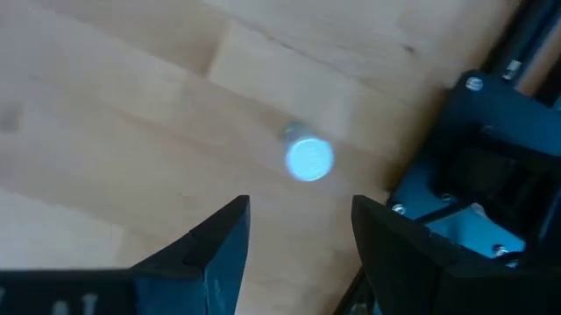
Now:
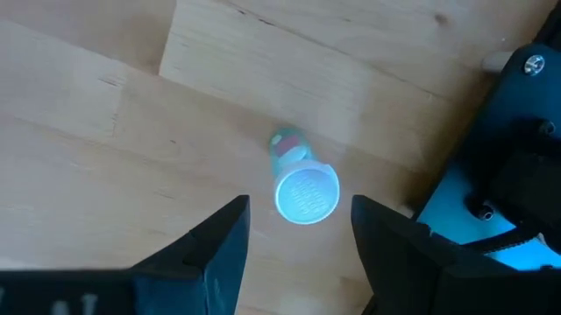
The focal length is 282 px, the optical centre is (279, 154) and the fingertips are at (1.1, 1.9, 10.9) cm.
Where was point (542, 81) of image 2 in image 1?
[481, 96]
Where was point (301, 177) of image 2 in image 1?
[308, 144]
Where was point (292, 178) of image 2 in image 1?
[301, 146]
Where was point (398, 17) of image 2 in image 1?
[379, 47]
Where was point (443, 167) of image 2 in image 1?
[412, 159]
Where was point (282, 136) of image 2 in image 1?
[293, 128]
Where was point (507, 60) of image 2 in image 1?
[458, 80]
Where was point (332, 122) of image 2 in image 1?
[332, 121]
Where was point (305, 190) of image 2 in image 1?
[310, 153]
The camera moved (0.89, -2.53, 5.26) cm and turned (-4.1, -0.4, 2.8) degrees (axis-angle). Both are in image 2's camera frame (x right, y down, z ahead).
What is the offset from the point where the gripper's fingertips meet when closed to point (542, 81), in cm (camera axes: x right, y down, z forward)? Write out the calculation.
Same point in image 1: (481, 96)
Lens distortion: small
With the camera's turn undone = (481, 96) rotated by (4.1, 0.4, -2.8) degrees = (484, 64)
Disparity in x = 484 - 542 = -58 px
Pixels from centre = 484 - 279 = 205 px
Depth = (focal length * move right - pixels from centre * move ahead) / disparity = (282 * 0.89 - 205 * 5.26) / (-58) = (250.98 - 1078.3) / (-58) = -827.32 / (-58) = 14.3 cm
Right of the camera: about 13.6 cm
Down from the camera: about -3.8 cm
From the fingertips = (right, down, depth) - fingertips = (13.6, -3.8, 14.3) - (1.1, 1.9, 10.9) = (12.5, -5.7, 3.4) cm
If I closed now, would that point be between the fingertips? no
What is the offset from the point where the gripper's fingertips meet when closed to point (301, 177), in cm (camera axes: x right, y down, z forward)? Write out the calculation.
Same point in image 1: (308, 144)
Lens distortion: small
With the camera's turn undone = (308, 144) rotated by (4.1, 0.4, -2.8) degrees = (309, 122)
Disparity in y = 122 - 177 = -55 px
Pixels from centre = 122 - 154 = -32 px
Depth = (focal length * move down - pixels from centre * move ahead) / disparity = (282 * (-2.53) - (-32) * 5.26) / (-55) = (-713.46 - (-168.32)) / (-55) = -545.14 / (-55) = 9.9 cm
Right of the camera = (x - centre x) * depth / focal length = (301 - 279) * 9.9 / 282 = 0.8 cm
Down from the camera = (y - centre y) * depth / focal length = (177 - 154) * 9.9 / 282 = 0.8 cm
From the fingertips = (right, down, depth) - fingertips = (0.8, 0.8, 9.9) - (1.1, 1.9, 10.9) = (-0.3, -1.1, -1.0) cm
If I closed now, would that point be between the fingertips? maybe
